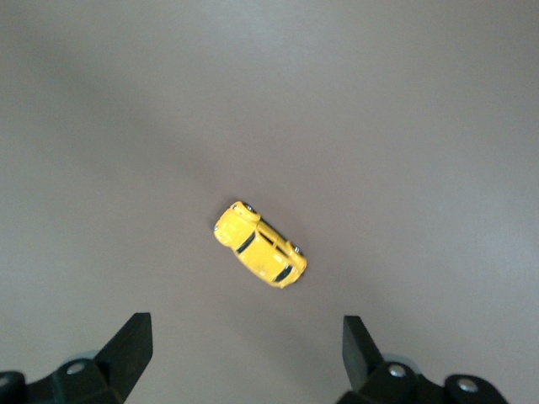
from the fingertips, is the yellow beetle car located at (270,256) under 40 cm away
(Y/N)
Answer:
Y
